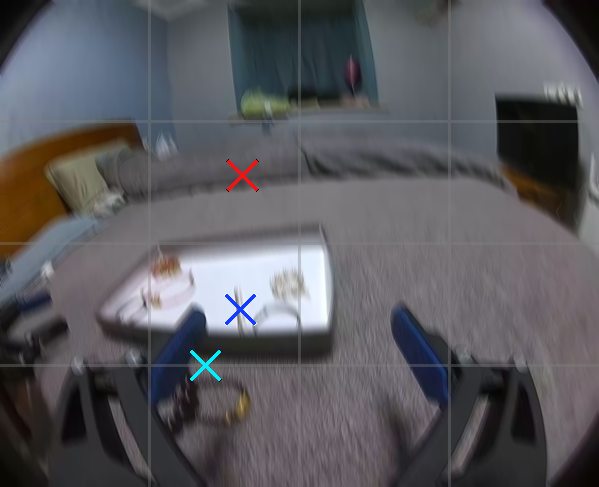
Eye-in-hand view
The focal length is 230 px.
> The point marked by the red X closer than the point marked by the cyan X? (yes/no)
No.
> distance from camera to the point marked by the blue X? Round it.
24 centimetres.
